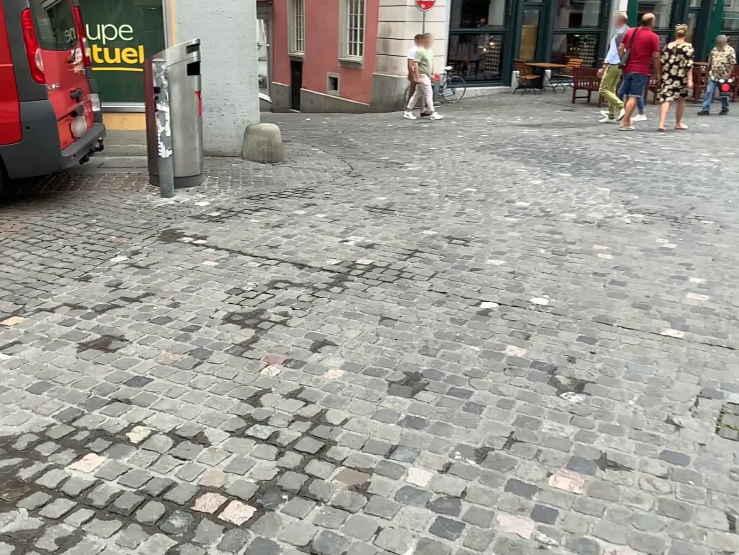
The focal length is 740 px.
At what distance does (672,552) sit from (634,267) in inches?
106

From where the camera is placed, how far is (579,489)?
240cm

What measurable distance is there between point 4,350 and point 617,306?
120 inches

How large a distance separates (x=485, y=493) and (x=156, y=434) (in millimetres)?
1185

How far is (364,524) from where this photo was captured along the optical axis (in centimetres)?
222

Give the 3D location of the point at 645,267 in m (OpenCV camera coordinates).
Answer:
(1.68, -0.06, 4.57)

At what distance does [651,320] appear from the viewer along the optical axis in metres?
3.78

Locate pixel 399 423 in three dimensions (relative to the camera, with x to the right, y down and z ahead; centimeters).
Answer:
(11, 55, 277)

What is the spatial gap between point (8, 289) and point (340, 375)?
7.17 ft

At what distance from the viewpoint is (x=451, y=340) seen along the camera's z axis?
350cm

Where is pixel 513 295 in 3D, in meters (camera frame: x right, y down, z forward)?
(0.79, 0.10, 4.09)

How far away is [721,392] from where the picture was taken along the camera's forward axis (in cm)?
305

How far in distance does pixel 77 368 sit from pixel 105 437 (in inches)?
25.0

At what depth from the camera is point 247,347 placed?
11.2 ft

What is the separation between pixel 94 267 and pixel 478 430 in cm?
281

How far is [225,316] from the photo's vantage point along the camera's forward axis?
12.3 ft

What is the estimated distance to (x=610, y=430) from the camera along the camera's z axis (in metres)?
2.74

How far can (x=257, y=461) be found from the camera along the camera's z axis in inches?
98.9
